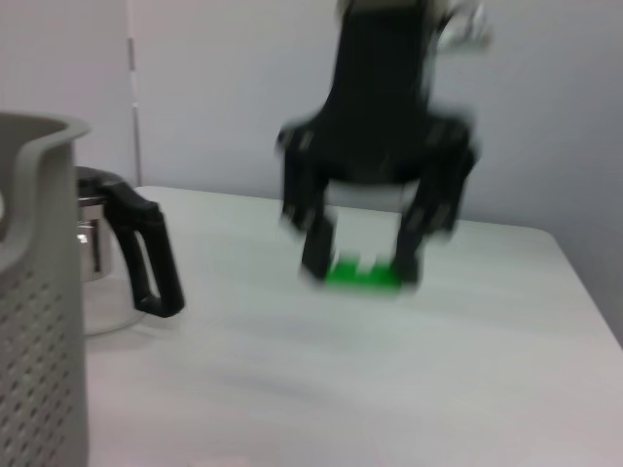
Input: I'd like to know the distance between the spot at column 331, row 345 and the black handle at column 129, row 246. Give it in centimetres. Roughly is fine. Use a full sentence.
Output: The black handle at column 129, row 246 lies at a distance from the spot at column 331, row 345 of about 18cm.
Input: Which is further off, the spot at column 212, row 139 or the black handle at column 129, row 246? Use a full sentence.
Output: Measured from the camera, the farther of the spot at column 212, row 139 and the black handle at column 129, row 246 is the spot at column 212, row 139.
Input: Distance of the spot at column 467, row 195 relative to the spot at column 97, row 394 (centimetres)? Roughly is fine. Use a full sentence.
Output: The spot at column 467, row 195 lies at a distance from the spot at column 97, row 394 of about 59cm.
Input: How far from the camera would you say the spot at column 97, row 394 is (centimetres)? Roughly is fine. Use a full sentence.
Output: In this image, the depth of the spot at column 97, row 394 is roughly 41cm.
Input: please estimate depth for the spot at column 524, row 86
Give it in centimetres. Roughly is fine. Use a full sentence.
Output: From the lens, the spot at column 524, row 86 is about 78cm away.
